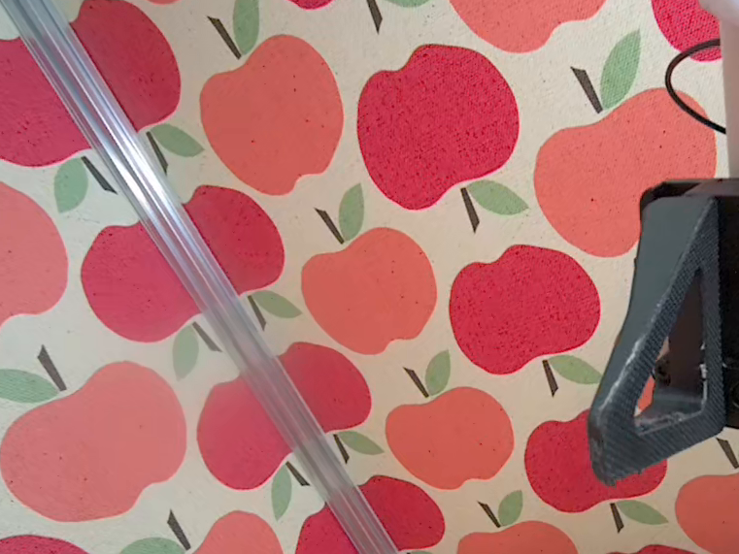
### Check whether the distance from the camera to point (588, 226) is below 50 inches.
yes

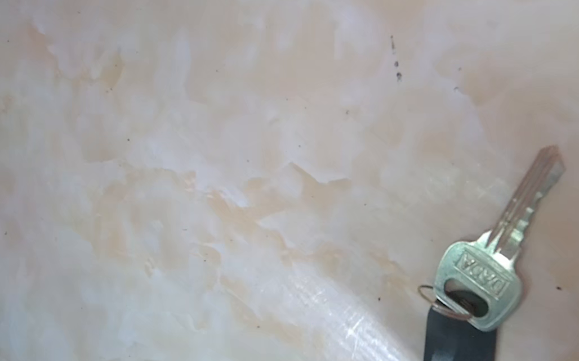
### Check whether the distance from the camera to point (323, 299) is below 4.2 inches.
no

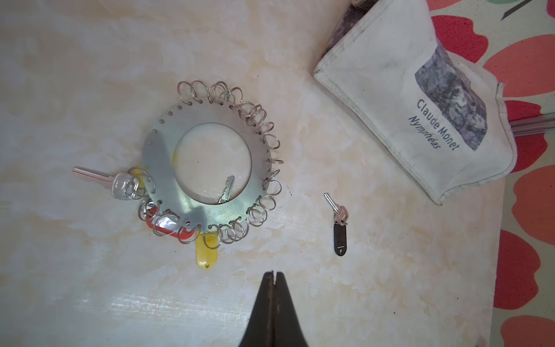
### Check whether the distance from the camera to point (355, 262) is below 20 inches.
yes

